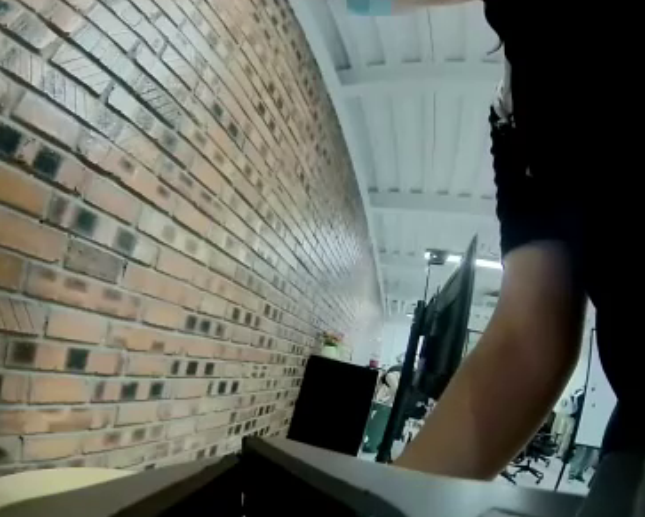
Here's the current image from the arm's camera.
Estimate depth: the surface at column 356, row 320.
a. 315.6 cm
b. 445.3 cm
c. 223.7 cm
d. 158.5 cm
a
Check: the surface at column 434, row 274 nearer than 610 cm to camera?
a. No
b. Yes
b
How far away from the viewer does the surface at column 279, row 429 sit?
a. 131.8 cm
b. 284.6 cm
a
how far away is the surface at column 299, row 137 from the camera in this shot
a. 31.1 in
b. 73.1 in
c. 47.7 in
c
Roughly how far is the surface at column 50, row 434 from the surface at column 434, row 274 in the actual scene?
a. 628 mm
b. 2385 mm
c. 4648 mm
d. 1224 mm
c
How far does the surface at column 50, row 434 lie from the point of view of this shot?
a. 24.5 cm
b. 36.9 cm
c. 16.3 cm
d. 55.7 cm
a
